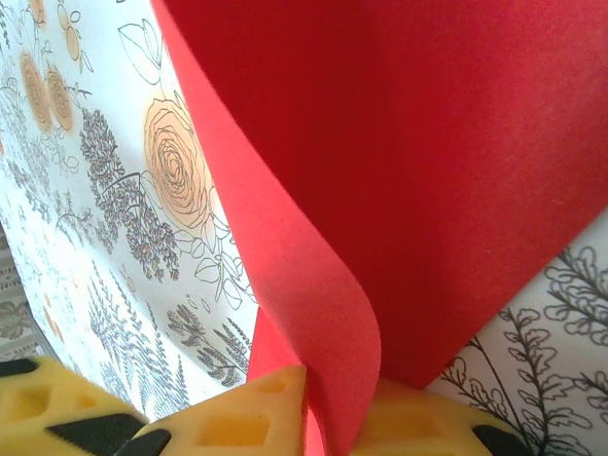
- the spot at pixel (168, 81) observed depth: 4.3 inches
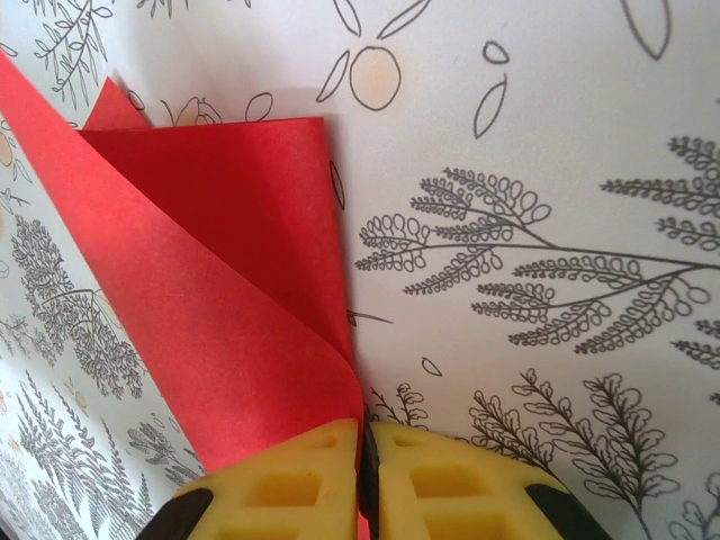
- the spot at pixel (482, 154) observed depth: 2.4 inches
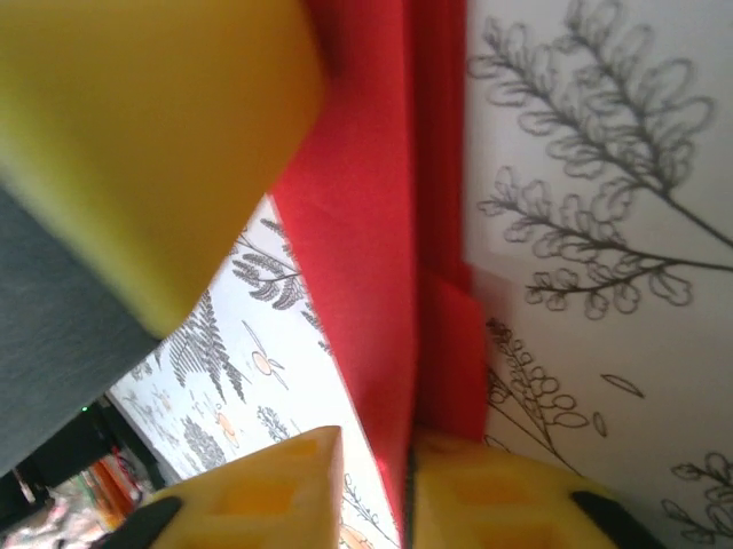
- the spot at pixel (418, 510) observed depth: 2.7 inches
